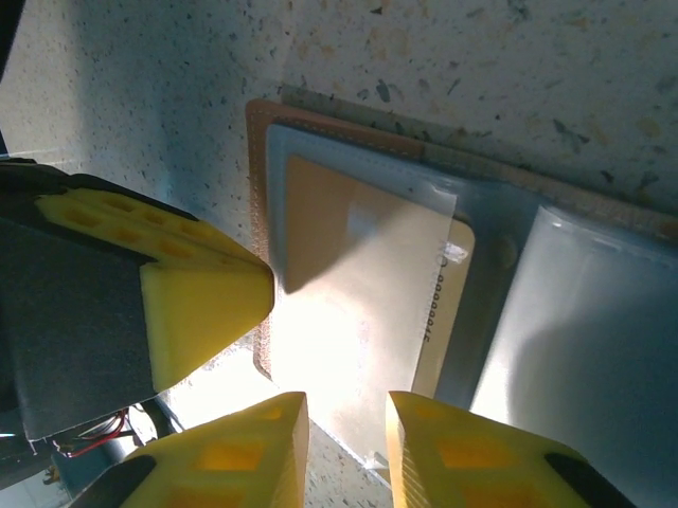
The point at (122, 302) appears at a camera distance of 10 cm.
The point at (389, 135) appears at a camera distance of 9 cm.
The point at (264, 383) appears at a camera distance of 18 cm.
